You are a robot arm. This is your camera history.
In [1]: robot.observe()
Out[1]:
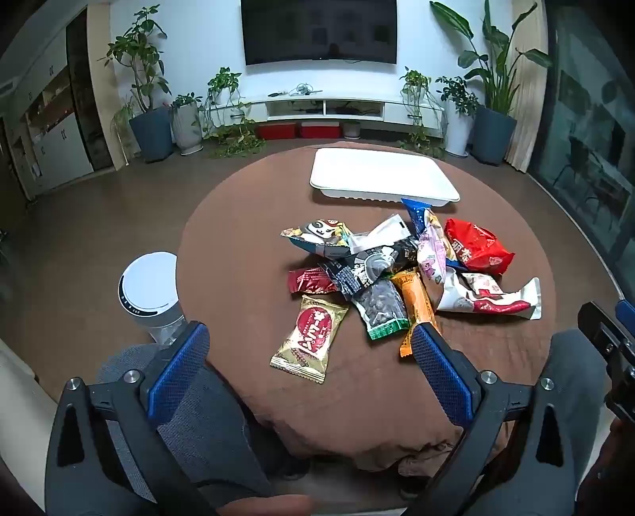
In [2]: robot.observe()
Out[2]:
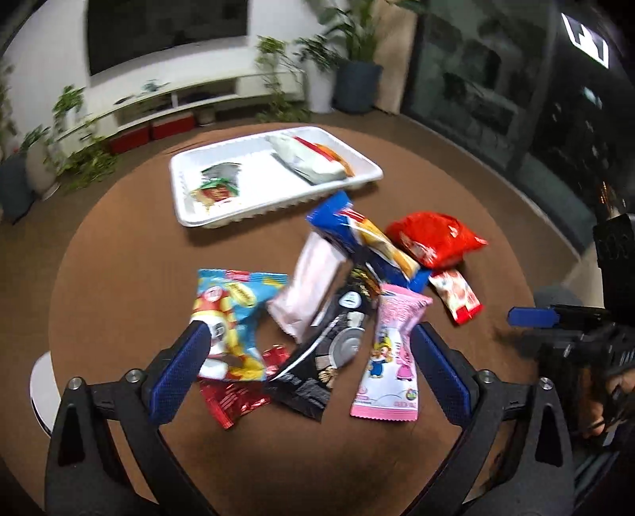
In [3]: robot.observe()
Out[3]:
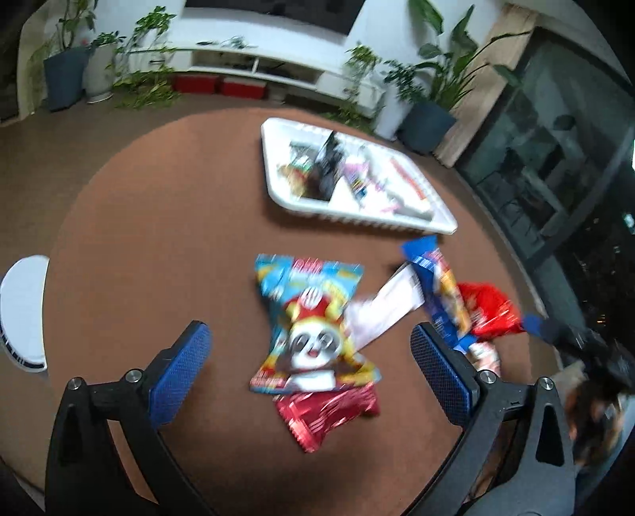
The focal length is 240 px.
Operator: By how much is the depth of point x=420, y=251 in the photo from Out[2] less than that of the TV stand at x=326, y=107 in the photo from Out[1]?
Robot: 1.638 m
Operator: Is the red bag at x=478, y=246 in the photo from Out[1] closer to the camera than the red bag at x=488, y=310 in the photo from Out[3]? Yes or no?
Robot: no
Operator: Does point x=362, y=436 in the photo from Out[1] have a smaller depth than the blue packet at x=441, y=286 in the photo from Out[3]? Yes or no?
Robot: yes
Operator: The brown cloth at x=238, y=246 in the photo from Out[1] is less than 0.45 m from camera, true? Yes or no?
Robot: yes
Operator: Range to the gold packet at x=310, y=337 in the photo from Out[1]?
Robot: about 0.237 m
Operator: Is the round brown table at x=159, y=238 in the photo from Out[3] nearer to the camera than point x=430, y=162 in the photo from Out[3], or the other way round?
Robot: the round brown table at x=159, y=238 in the photo from Out[3]
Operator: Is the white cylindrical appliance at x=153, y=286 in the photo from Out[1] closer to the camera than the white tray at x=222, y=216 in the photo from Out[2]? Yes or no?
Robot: no
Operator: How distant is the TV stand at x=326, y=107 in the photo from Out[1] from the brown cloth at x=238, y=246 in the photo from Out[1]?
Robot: about 2.029 m
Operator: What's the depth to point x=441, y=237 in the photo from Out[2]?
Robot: about 0.254 m
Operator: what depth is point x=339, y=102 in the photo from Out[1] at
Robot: about 1.875 m
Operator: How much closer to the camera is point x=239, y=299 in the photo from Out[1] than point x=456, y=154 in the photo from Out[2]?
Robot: 1.526 m
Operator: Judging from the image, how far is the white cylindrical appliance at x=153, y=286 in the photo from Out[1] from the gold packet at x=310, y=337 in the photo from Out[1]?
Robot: about 0.487 m
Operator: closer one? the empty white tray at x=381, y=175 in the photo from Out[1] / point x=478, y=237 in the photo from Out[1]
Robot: point x=478, y=237 in the photo from Out[1]
